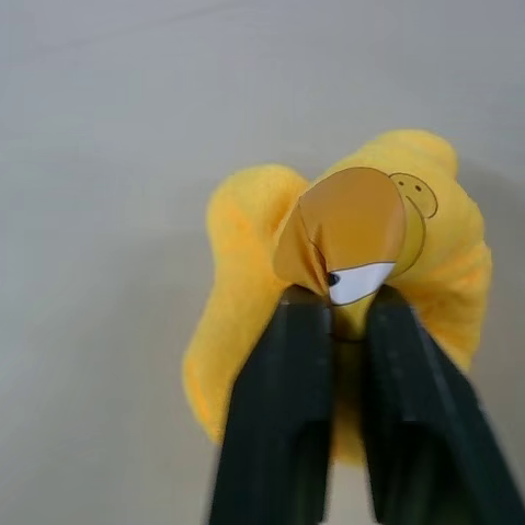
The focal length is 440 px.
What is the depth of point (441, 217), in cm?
9.8
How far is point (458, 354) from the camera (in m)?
0.110
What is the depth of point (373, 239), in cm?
8.3
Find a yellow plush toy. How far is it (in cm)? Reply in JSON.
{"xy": [388, 218], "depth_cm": 8.5}
